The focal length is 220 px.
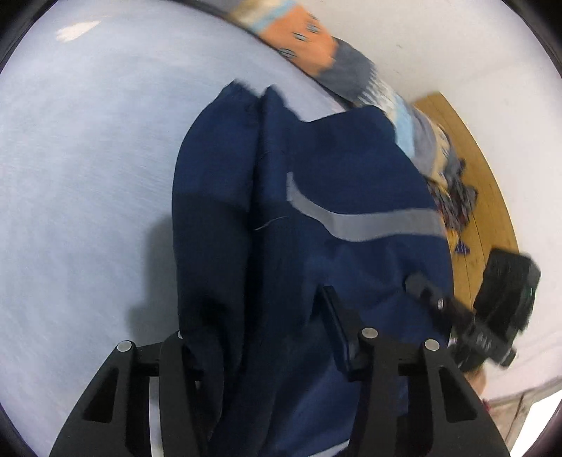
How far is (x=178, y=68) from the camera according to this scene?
0.195 metres

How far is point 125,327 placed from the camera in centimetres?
10.8

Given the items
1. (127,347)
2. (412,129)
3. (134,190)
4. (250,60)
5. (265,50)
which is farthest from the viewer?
(412,129)

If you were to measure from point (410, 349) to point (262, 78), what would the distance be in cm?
41.3

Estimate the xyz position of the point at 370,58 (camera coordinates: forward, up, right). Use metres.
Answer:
(0.808, 0.958, 0.489)

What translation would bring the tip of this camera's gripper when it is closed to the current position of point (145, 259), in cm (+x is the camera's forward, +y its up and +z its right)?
(0.2, 1.7, -9.5)

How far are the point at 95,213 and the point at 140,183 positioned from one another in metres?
0.045

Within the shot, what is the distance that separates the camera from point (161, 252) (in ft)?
0.464

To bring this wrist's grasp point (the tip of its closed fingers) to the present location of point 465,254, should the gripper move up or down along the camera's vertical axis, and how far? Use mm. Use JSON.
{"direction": "down", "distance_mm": 51}

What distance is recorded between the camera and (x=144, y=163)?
147mm

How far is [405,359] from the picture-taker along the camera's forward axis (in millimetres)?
63

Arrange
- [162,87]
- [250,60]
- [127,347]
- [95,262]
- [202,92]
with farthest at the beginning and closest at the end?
[250,60], [202,92], [162,87], [95,262], [127,347]

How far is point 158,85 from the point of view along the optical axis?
0.557ft

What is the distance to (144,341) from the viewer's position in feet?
0.372

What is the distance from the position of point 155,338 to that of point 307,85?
551 millimetres

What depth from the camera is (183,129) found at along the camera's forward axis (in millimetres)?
180

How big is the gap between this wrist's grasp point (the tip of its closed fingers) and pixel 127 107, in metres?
0.215

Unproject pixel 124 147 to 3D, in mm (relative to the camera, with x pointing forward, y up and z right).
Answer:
(137, 74, -131)

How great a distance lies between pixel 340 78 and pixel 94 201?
0.606m

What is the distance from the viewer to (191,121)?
188 mm

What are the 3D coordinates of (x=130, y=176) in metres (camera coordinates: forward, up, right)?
(0.137, 0.047, -0.118)

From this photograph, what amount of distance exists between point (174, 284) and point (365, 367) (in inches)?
5.25

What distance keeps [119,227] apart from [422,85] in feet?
5.140

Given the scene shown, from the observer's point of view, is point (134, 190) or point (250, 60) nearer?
point (134, 190)

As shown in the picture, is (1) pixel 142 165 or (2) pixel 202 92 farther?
(2) pixel 202 92

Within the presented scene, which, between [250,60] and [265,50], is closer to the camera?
[250,60]

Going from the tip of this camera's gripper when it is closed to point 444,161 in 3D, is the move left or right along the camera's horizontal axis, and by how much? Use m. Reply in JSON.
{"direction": "right", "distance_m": 0.631}
